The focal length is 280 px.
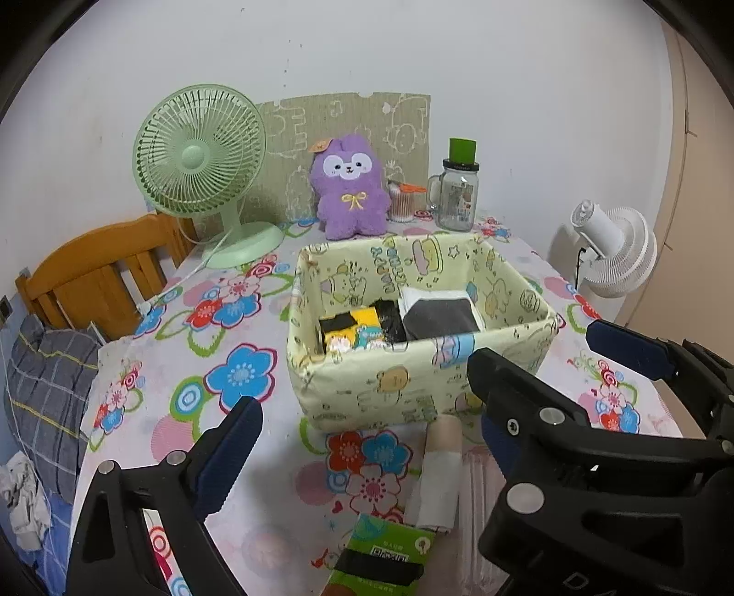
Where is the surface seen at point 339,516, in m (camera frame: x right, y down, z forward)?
(-0.022, 0.144, 0.170)

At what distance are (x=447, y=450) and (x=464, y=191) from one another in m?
0.461

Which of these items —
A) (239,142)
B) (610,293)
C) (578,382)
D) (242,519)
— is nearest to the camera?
(242,519)

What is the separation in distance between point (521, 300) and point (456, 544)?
202 millimetres

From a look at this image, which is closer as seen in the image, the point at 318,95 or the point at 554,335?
the point at 554,335

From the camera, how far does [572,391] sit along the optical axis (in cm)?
23.6

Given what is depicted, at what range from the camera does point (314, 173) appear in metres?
0.480

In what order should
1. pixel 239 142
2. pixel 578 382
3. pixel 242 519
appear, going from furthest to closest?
pixel 239 142
pixel 578 382
pixel 242 519

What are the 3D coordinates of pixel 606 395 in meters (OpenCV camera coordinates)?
(0.264, 0.085, 0.224)

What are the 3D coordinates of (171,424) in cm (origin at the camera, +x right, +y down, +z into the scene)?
(-20.3, 10.7, 22.2)

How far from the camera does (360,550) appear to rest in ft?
0.432

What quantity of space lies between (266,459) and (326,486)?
56 millimetres

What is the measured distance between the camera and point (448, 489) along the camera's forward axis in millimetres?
172

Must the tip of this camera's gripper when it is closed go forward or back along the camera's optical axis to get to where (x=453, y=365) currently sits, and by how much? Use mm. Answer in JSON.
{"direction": "forward", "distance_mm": 43}

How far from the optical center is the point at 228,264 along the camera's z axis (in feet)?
1.485

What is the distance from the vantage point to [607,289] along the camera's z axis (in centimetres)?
56.1

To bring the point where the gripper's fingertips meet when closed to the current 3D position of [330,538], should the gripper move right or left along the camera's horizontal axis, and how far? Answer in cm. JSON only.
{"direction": "left", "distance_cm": 2.8}

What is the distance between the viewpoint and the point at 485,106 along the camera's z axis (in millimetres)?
472

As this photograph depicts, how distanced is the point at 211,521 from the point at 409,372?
19.9 centimetres

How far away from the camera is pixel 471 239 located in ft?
0.945

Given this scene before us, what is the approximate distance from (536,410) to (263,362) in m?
0.276

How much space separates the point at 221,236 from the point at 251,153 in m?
0.216

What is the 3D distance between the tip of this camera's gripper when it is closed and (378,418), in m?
0.084

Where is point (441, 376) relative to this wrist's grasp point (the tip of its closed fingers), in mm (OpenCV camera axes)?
(47, 2, 49)

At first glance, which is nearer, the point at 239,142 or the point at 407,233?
the point at 239,142

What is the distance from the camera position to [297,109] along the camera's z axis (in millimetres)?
444
